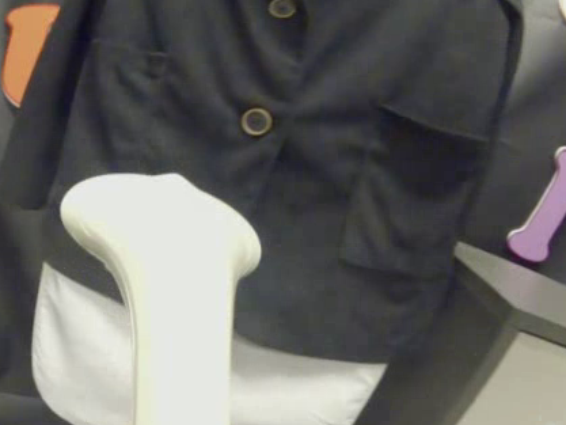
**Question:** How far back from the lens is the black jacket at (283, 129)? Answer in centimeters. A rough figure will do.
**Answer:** 37 centimeters

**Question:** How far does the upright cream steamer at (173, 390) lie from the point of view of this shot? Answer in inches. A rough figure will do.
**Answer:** 5 inches

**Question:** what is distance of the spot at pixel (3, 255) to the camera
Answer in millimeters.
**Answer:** 1043 millimeters

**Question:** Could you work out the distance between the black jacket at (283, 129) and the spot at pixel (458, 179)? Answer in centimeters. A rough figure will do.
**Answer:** 17 centimeters

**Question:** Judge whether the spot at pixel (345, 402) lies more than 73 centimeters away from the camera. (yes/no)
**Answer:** No

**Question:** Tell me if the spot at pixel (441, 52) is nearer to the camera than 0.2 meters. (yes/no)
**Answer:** No

